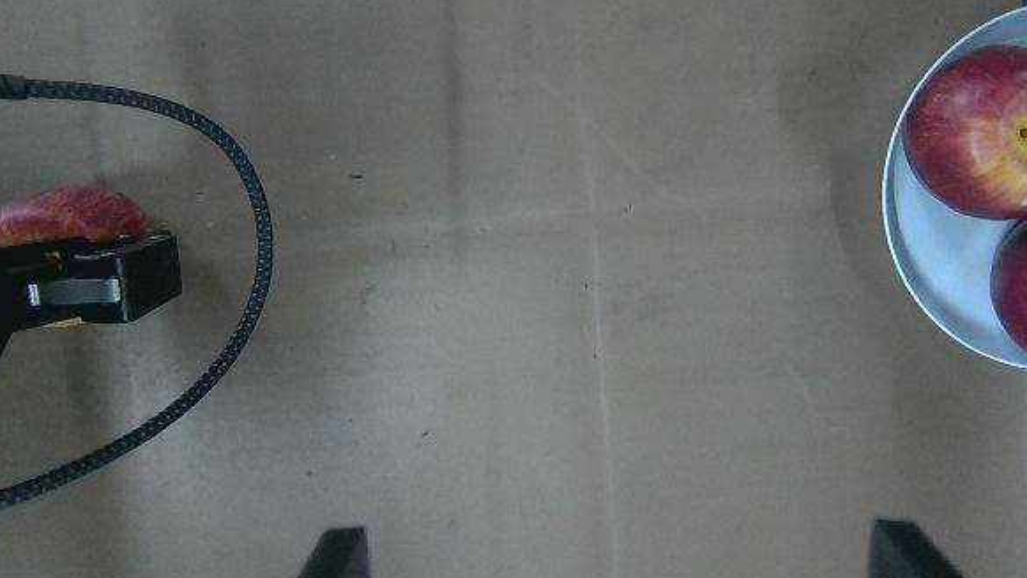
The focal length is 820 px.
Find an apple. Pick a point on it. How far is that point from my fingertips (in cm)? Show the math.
Where the fingertips would meet: pixel (613, 543), depth ≈ 16.0 cm
Apple: pixel (1003, 128), depth ≈ 34.9 cm
Forward = object depth - fingertip depth = 34.9 - 16.0 = 18.9 cm
Right of the fingertips ≈ 18.0 cm
Down from the fingertips ≈ -10.9 cm
Total distance = √(forward² + right² + down²) = √(18.9² + 18.0² + (-10.9)²) = 28.3 cm
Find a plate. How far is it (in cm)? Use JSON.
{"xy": [944, 248], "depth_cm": 41.6}
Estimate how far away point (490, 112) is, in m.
0.42
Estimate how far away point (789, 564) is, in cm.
44.2
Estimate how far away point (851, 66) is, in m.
0.42
